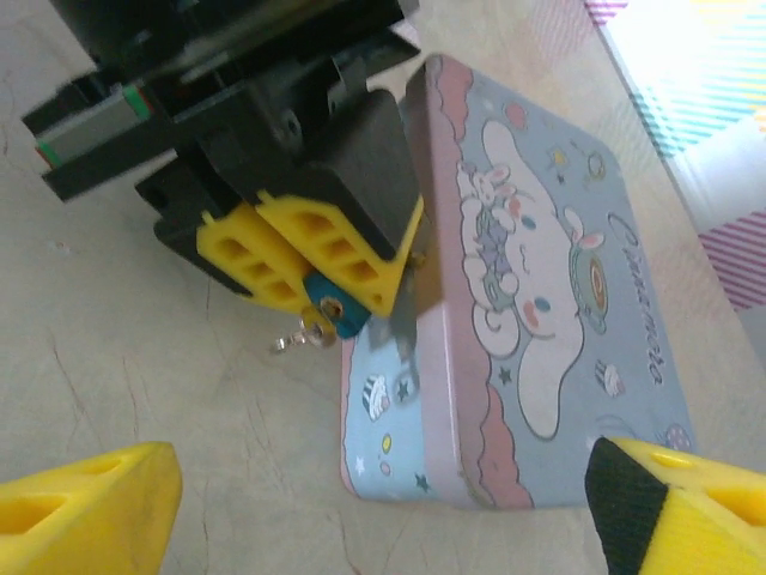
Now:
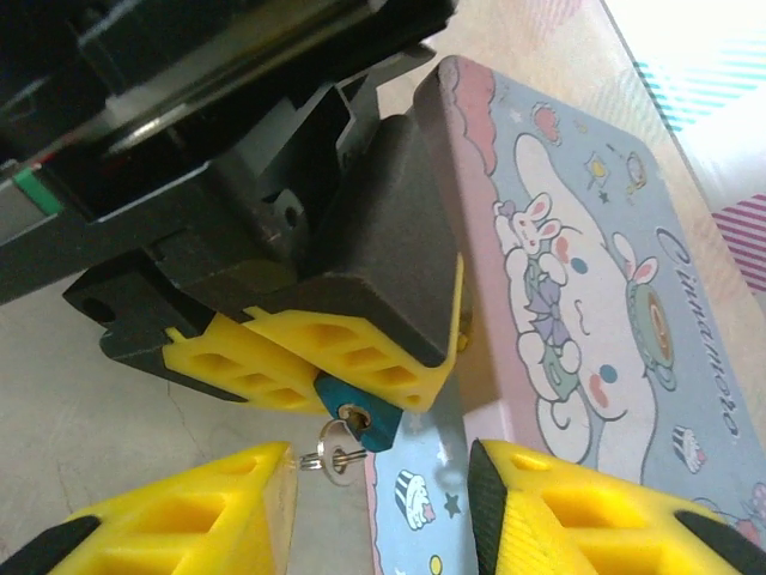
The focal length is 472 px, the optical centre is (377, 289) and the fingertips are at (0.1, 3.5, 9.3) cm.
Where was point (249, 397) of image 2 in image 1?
[254, 291]
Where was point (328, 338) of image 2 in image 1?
[314, 229]
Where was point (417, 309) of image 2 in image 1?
[376, 210]
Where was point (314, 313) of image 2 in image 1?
[303, 199]
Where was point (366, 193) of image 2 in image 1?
[346, 127]
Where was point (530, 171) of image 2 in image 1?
[495, 146]
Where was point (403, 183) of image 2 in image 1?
[379, 123]
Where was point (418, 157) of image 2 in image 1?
[394, 111]
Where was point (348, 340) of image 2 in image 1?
[328, 232]
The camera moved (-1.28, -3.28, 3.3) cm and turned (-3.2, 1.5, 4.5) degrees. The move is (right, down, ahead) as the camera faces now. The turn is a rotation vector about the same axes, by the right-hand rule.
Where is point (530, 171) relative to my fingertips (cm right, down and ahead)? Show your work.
In image 1: (495, 146)
Lens distortion: small
Corrected for the turn = (495, 146) rotated by (3.2, -1.5, -4.5) degrees = (471, 109)
Parallax in y = 109 - 171 = -62 px
Pixels from centre = 109 - 289 = -180 px
Depth = (focal length * move down - pixels from centre * move ahead) / parallax = (472 * (-3.28) - (-180) * 3.3) / (-62) = (-1548.16 - (-594)) / (-62) = -954.16 / (-62) = 15.4 cm
Right of the camera = (x - centre x) * depth / focal length = (530 - 377) * 15.4 / 472 = 5.0 cm
Down from the camera = (y - centre y) * depth / focal length = (171 - 289) * 15.4 / 472 = -3.9 cm
From the fingertips = (right, down, depth) - fingertips = (5.0, -3.9, 15.4) - (0.1, 3.5, 9.3) = (4.9, -7.4, 6.1) cm
If I closed now, would that point be between the fingertips? no
